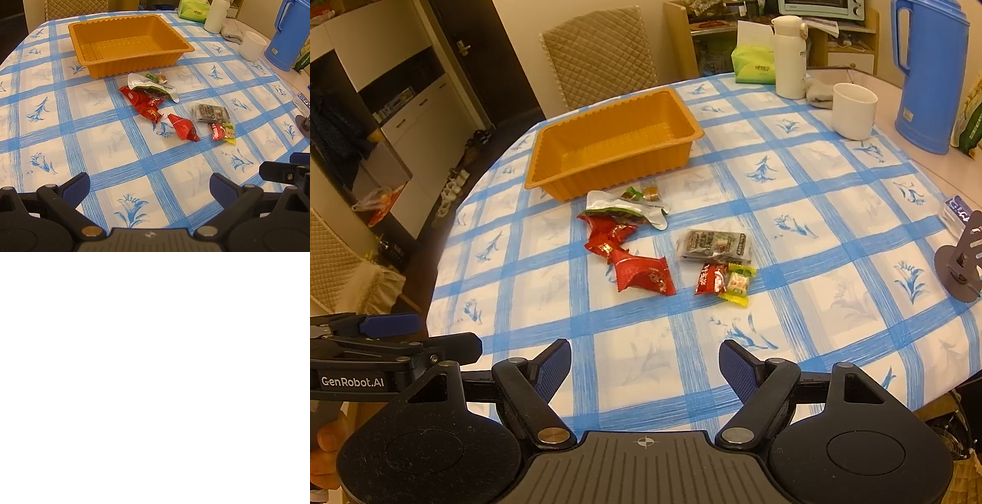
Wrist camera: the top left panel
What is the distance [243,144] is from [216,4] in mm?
536

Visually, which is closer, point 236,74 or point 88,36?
point 88,36

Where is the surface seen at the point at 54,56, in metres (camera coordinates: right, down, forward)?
(-0.267, -0.186, 0.455)

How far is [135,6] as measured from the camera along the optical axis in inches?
42.69

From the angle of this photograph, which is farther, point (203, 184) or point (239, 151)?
point (239, 151)

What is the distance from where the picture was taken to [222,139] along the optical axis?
385 millimetres

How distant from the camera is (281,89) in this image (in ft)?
1.830

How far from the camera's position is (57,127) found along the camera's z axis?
33.7cm

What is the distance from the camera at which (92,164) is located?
12.16 inches

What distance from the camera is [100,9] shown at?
113.2cm

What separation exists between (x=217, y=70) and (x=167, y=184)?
0.374 meters

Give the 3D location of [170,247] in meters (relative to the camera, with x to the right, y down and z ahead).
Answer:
(0.005, 0.038, 0.053)

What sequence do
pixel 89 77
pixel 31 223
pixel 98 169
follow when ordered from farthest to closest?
pixel 89 77, pixel 98 169, pixel 31 223

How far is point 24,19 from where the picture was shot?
6.623 feet

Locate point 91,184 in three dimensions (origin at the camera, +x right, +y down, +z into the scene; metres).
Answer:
(-0.099, 0.091, 0.289)

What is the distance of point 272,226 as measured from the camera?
0.180 feet

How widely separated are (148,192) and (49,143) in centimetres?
19.1

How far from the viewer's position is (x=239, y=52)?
63.2 centimetres

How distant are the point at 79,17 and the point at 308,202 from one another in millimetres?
777

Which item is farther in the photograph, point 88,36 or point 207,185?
point 88,36

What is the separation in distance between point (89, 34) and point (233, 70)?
17.07 inches

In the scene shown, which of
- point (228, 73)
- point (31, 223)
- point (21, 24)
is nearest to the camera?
point (31, 223)

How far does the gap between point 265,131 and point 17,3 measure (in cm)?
322.6
